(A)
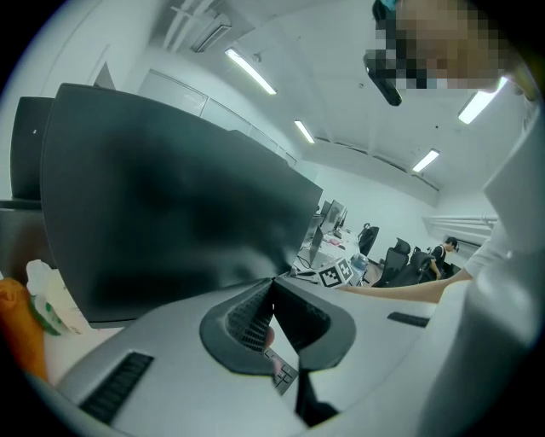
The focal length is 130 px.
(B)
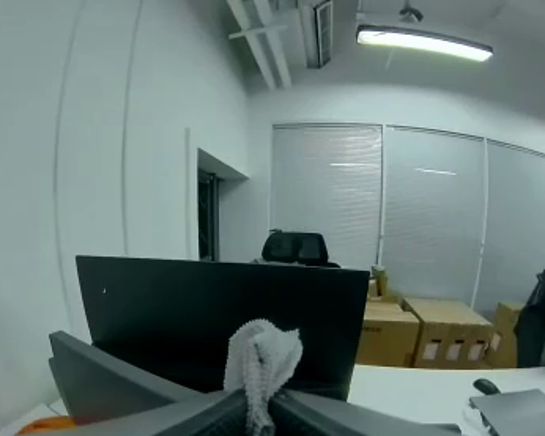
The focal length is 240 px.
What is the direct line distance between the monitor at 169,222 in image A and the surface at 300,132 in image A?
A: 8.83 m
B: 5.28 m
B
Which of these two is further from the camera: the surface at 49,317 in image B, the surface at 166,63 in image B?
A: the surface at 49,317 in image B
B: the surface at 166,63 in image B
B
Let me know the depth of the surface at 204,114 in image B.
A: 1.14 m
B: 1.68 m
B
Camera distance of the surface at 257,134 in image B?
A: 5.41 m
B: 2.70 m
B
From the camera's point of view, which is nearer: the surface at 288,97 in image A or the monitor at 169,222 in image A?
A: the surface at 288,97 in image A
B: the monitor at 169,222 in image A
B
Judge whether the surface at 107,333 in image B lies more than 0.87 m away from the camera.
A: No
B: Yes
A
